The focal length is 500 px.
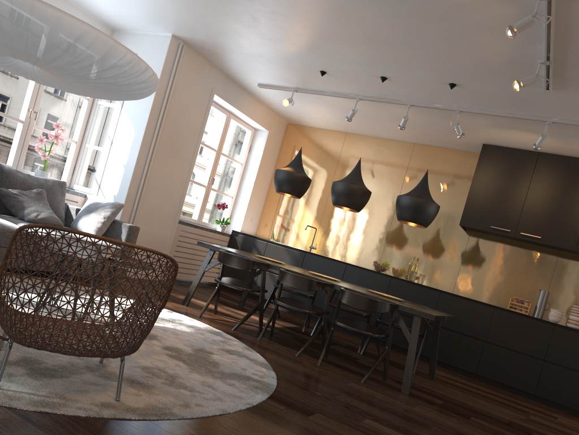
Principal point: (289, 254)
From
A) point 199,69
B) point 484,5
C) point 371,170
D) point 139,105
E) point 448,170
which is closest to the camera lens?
point 484,5

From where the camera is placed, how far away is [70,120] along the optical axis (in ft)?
163

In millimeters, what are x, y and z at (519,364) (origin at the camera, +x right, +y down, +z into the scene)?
(2554, 1213, 5556)

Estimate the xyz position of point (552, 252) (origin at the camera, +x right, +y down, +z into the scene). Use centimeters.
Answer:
(324, -3, 617)

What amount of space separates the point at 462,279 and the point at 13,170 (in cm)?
538

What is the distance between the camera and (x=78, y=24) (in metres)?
2.38

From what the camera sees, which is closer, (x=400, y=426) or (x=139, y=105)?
(x=400, y=426)

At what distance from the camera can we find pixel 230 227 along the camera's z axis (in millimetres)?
7780

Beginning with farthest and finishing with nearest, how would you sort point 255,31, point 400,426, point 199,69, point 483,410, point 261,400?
point 199,69, point 255,31, point 483,410, point 400,426, point 261,400

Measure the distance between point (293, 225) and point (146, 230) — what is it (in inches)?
101

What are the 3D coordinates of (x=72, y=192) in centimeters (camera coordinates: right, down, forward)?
(-248, -72, 572)

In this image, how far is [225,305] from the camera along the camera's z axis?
599 cm

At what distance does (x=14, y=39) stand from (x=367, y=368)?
145 inches

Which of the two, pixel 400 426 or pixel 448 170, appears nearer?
pixel 400 426

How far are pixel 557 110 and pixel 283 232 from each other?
4.26 meters

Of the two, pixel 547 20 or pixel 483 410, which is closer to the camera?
pixel 547 20

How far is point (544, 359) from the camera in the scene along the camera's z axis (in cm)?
547

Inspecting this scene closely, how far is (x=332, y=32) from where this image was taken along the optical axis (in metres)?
4.38

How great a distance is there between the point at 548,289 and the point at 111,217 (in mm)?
5148

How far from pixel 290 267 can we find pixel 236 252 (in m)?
0.64

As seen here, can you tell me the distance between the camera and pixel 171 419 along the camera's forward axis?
2.22 metres

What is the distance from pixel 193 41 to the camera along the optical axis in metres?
5.59

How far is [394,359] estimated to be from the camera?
560 cm
